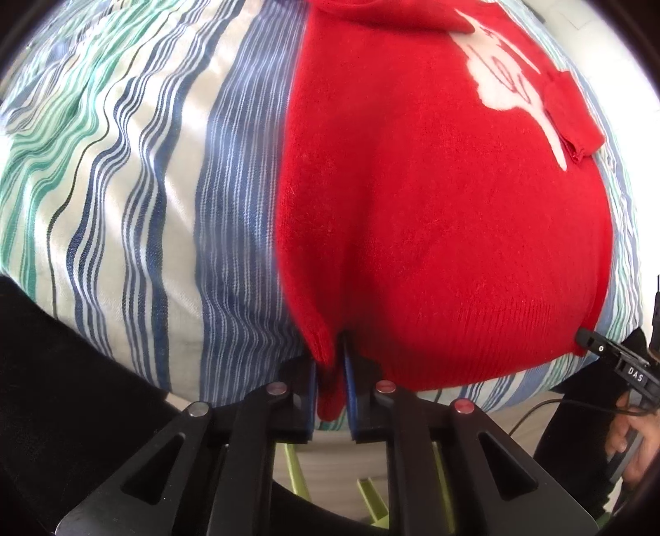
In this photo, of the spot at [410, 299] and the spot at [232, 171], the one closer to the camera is the spot at [232, 171].
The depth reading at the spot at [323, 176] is 9.5 centimeters.
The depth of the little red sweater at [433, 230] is 10.8 centimeters.
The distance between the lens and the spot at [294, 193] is 9.0 centimeters.
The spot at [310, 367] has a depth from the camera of 9.3 centimeters.
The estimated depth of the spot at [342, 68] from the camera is 9.7 centimeters.
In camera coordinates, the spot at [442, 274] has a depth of 11.0 centimeters.
